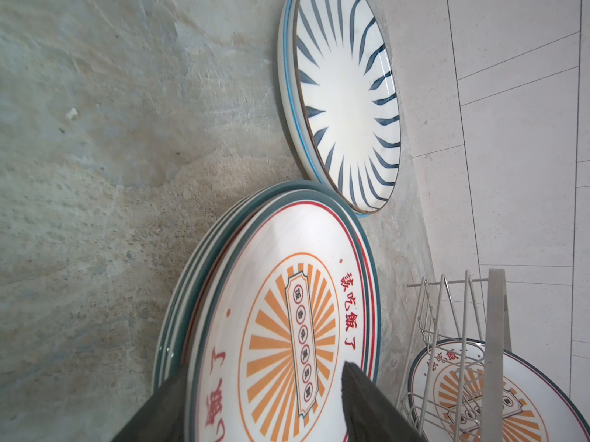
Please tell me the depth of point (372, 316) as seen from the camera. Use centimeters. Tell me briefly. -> The camera is 22.7 centimetres from point (372, 316).
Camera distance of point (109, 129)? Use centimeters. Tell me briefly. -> Looks like 10.6 centimetres.
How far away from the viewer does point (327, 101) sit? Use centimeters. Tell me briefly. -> Looks like 22.6 centimetres.
